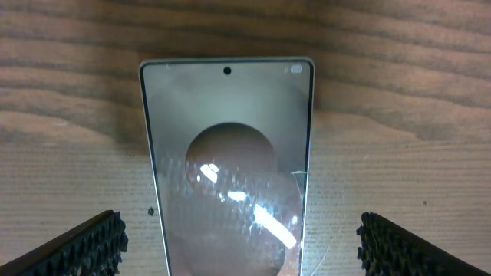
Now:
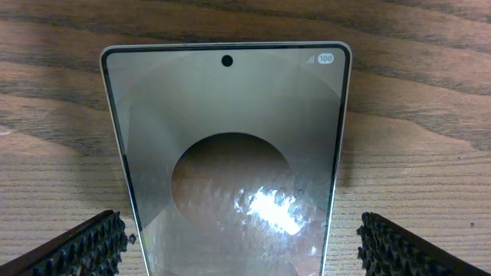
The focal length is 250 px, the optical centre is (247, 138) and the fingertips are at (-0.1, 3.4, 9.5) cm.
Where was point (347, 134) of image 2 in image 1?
[316, 127]
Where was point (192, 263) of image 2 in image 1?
[200, 230]
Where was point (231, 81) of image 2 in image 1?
[230, 86]
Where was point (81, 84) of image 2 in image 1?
[121, 88]
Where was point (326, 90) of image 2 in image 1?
[298, 93]
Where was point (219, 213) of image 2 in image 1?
[220, 188]
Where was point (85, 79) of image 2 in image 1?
[124, 84]
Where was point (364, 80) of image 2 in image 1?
[328, 86]
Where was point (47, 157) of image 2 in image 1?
[92, 144]
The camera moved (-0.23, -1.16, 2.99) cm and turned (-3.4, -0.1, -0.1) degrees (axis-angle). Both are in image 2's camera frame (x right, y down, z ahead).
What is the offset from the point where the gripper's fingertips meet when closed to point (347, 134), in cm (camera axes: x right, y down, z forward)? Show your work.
In image 1: (316, 127)
Lens distortion: small
With the camera's turn undone = (316, 127) rotated by (3.4, 0.1, 0.1) degrees = (317, 112)
Disparity in x = 317 - 347 = -30 px
Pixels from centre = 317 - 247 = 70 px
Depth = (focal length * move right - pixels from centre * move ahead) / disparity = (250 * (-0.23) - 70 * 2.99) / (-30) = (-57.5 - 209.3) / (-30) = -266.8 / (-30) = 8.9 cm
Right of the camera = (x - centre x) * depth / focal length = (347 - 247) * 8.9 / 250 = 3.6 cm
Down from the camera = (y - centre y) * depth / focal length = (134 - 138) * 8.9 / 250 = -0.1 cm
Offset = (right, down, depth) - fingertips = (3.6, -0.1, 8.9) - (-0.1, 3.4, 9.5) = (3.7, -3.5, -0.6) cm
Between the fingers? no
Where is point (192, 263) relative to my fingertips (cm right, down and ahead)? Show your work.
In image 1: (200, 230)
Lens distortion: small
With the camera's turn undone = (200, 230) rotated by (3.4, 0.1, 0.1) degrees = (201, 213)
Disparity in y = 213 - 263 = -50 px
Pixels from centre = 213 - 138 = 75 px
Depth = (focal length * move down - pixels from centre * move ahead) / disparity = (250 * (-1.16) - 75 * 2.99) / (-50) = (-290 - 224.25) / (-50) = -514.25 / (-50) = 10.3 cm
Right of the camera = (x - centre x) * depth / focal length = (192 - 247) * 10.3 / 250 = -2.3 cm
Down from the camera = (y - centre y) * depth / focal length = (263 - 138) * 10.3 / 250 = 5.2 cm
Offset = (right, down, depth) - fingertips = (-2.3, 5.2, 10.3) - (-0.1, 3.4, 9.5) = (-2.2, 1.8, 0.8) cm
Between the fingers? no
